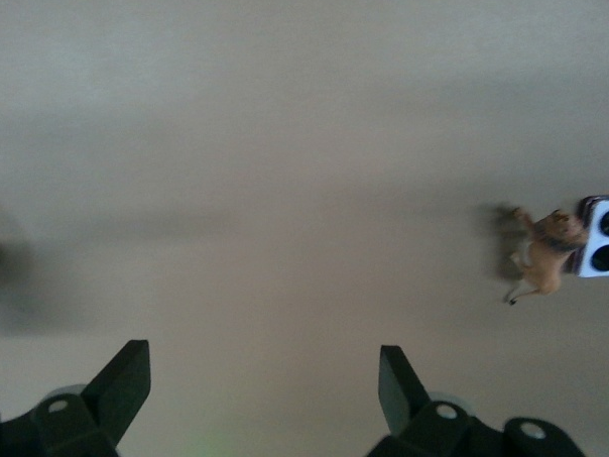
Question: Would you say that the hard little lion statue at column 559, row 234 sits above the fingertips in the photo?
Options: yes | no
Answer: yes

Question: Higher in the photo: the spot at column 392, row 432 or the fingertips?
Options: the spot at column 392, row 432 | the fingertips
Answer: the fingertips

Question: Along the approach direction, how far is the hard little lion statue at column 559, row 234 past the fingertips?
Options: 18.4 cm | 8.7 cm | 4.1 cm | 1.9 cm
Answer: 18.4 cm

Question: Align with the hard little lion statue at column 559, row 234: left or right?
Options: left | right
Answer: right

